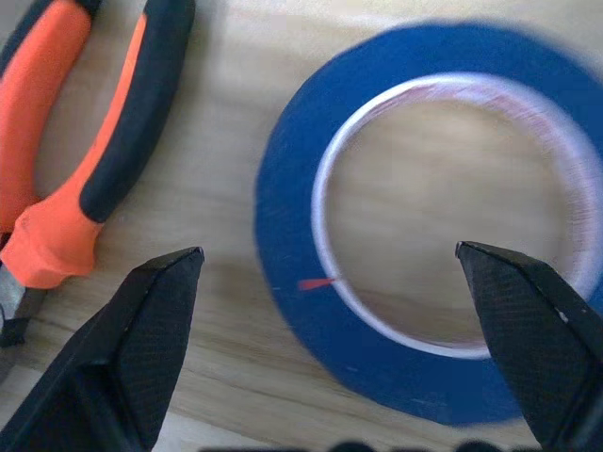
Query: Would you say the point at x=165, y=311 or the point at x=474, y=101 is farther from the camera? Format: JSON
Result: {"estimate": "point at x=474, y=101"}
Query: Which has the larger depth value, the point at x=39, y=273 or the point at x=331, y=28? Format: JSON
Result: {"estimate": "point at x=331, y=28"}
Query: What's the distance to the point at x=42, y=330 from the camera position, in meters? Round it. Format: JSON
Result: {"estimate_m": 0.12}
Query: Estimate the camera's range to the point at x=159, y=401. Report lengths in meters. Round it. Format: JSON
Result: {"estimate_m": 0.07}
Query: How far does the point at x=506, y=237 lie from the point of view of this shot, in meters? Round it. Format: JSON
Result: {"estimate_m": 0.11}
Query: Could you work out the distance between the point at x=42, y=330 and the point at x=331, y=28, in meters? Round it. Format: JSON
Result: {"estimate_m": 0.14}
